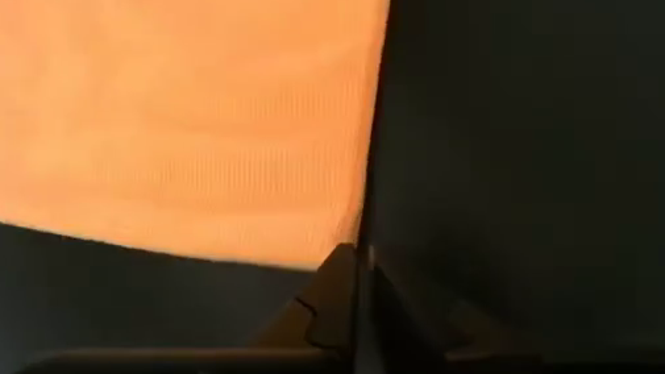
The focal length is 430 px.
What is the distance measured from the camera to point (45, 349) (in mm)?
165

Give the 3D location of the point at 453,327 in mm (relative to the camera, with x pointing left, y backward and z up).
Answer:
(-18, -64, -21)

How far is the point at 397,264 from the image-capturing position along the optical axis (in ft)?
0.30

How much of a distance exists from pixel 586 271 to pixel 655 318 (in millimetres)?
23

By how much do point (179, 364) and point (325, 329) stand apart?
3.2 centimetres

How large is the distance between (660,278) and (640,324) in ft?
0.05

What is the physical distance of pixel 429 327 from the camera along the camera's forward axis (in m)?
0.07

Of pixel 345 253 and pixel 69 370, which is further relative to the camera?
pixel 345 253

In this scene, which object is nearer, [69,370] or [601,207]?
[69,370]

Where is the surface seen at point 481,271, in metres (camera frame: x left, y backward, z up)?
(-0.049, -0.142, -0.028)

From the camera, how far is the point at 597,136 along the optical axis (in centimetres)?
14.0

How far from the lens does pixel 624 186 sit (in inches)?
5.36

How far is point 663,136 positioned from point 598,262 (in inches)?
1.78

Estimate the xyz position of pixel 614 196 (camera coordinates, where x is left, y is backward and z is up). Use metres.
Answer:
(-0.090, -0.136, -0.003)

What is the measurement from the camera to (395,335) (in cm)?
8.1

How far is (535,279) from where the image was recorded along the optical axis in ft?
0.45

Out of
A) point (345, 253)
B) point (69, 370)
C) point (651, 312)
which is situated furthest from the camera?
point (651, 312)

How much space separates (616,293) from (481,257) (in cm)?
4.1

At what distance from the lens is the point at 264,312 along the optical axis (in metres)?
0.15

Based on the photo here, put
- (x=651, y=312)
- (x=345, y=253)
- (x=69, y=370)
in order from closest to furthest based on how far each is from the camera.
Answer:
(x=69, y=370) < (x=345, y=253) < (x=651, y=312)

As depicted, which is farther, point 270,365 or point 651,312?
point 651,312

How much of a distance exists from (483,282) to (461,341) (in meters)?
0.09

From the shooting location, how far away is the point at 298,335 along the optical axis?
0.06 metres
